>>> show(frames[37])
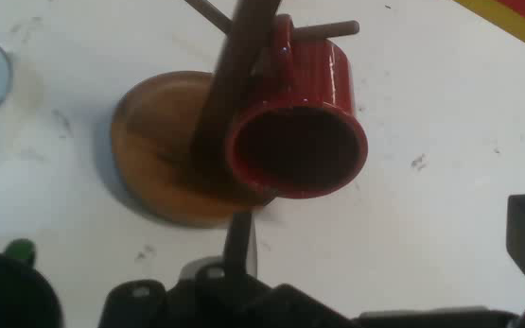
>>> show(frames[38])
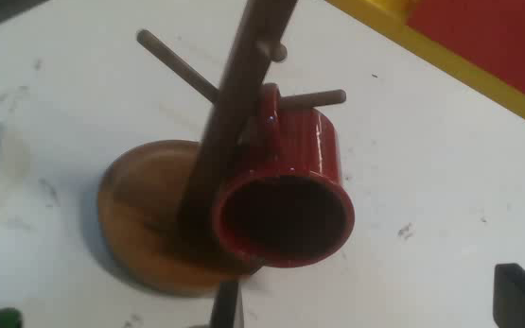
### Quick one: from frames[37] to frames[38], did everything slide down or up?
down

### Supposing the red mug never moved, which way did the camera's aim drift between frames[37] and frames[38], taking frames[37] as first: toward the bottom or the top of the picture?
the top

